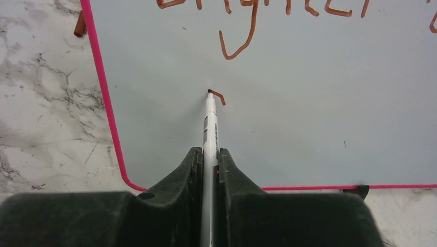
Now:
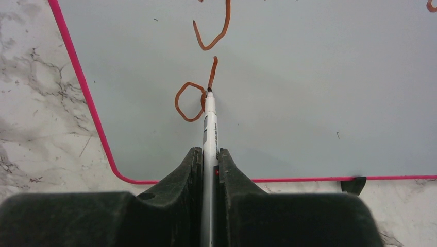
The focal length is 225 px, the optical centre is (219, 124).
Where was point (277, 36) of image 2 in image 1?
[296, 49]
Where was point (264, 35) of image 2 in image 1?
[284, 47]
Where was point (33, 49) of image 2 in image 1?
[40, 54]
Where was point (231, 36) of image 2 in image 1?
[253, 47]
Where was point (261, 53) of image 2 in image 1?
[279, 64]
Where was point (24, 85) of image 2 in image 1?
[29, 89]
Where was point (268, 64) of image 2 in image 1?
[285, 75]
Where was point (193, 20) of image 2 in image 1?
[220, 31]
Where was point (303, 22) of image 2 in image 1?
[320, 37]
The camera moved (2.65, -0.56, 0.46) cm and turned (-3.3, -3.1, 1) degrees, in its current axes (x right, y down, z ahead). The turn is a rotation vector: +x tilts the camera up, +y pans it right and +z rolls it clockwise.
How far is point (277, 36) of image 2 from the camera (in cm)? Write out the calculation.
In image 1: (296, 49)
Lens distortion: small
Corrected for the turn = (296, 49) rotated by (3.3, 3.1, -1) degrees = (310, 31)
Parallax in x = 310 - 277 = 33 px
Pixels from centre = 310 - 219 = 91 px
Depth = (focal length * move right - pixels from centre * move ahead) / parallax = (225 * 2.65 - 91 * 0.46) / 33 = (596.25 - 41.86) / 33 = 554.39 / 33 = 16.8 cm
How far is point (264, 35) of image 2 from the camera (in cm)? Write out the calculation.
In image 1: (284, 47)
Lens distortion: small
Corrected for the turn = (284, 47) rotated by (3.3, 3.1, -1) degrees = (297, 29)
Parallax in x = 297 - 264 = 33 px
Pixels from centre = 297 - 219 = 78 px
Depth = (focal length * move right - pixels from centre * move ahead) / parallax = (225 * 2.65 - 78 * 0.46) / 33 = (596.25 - 35.88) / 33 = 560.37 / 33 = 17.0 cm
